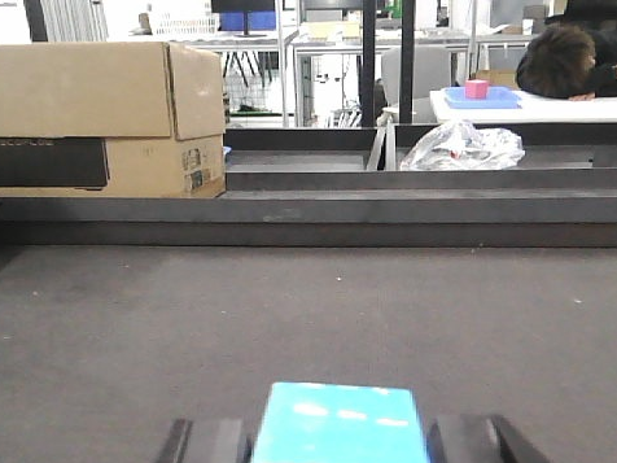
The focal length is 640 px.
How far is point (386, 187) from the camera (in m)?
1.156
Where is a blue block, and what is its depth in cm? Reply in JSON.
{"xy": [336, 454], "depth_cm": 9.8}
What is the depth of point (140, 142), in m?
0.938
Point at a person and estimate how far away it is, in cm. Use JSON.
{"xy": [576, 59], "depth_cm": 199.7}
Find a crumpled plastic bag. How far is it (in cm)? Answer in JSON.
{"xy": [459, 145], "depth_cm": 154.6}
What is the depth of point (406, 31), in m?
1.748
